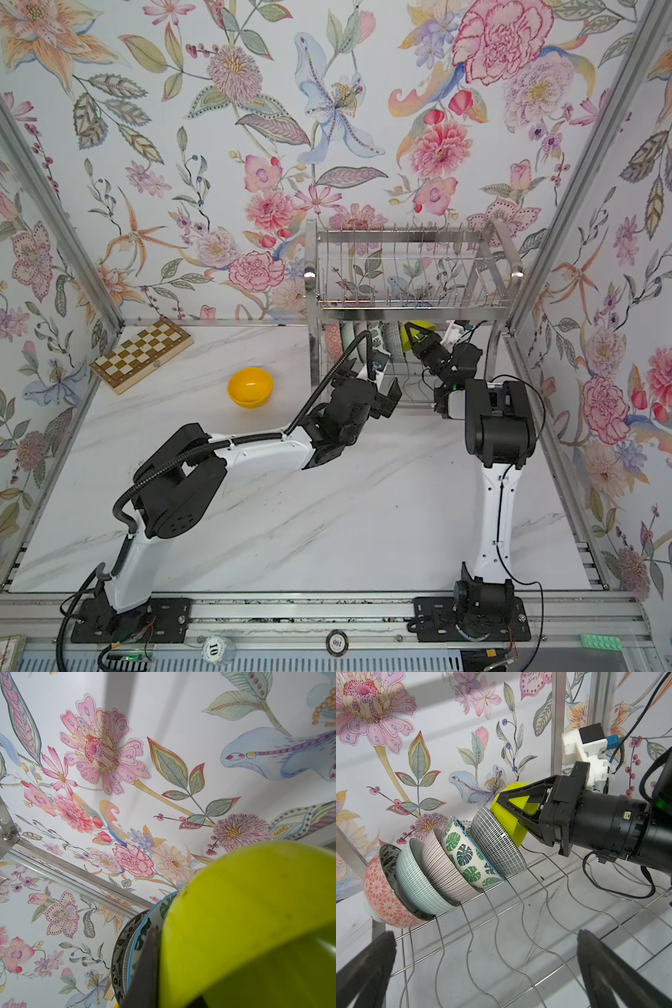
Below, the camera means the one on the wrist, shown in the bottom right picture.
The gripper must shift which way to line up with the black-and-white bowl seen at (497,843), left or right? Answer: right
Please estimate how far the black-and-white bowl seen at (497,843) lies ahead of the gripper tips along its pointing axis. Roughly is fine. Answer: 15 centimeters
